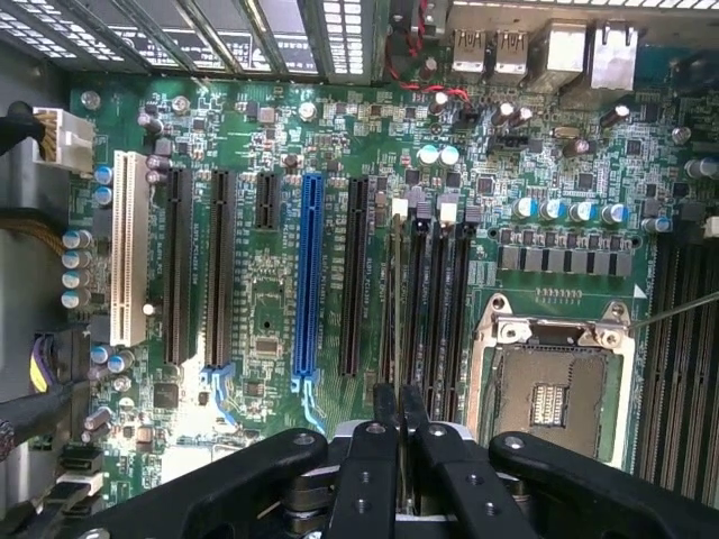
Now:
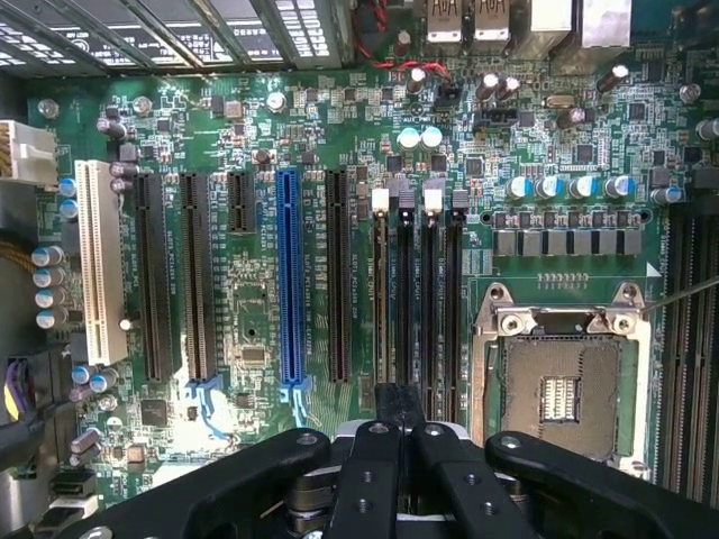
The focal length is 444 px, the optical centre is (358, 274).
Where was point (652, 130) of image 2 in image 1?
[646, 165]
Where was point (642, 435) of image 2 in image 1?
[621, 443]
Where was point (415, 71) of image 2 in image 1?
[439, 94]
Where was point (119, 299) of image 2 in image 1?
[143, 284]
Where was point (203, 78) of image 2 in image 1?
[240, 83]
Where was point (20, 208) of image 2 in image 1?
[54, 191]
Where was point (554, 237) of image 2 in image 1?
[553, 255]
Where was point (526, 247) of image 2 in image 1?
[527, 263]
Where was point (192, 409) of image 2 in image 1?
[203, 394]
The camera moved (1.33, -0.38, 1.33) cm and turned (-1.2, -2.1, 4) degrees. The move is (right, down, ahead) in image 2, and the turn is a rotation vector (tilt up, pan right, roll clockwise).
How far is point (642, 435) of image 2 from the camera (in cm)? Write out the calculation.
Same point in image 1: (621, 443)
Lens distortion: small
Corrected for the turn = (621, 443) rotated by (1.2, 2.1, -4) degrees = (653, 417)
Shift in y = 417 - 435 = -18 px
Pixels from centre = 417 - 274 = 143 px
Depth = (focal length × move down - pixels from centre × move ahead) / shift = (444 × (-0.38) - 143 × 1.33) / (-18) = (-168.72 - 190.19) / (-18) = -358.91 / (-18) = 19.9 cm
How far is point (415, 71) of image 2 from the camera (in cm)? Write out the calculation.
Same point in image 1: (439, 94)
Lens distortion: small
Corrected for the turn = (439, 94) rotated by (1.2, 2.1, -4) degrees = (443, 76)
Shift in x = 443 - 415 = 28 px
Pixels from centre = 443 - 358 = 85 px
Depth = (focal length × move right - pixels from centre × move ahead) / shift = (444 × 1.33 - 85 × 1.33) / 28 = (590.52 - 113.05) / 28 = 477.47 / 28 = 17.1 cm
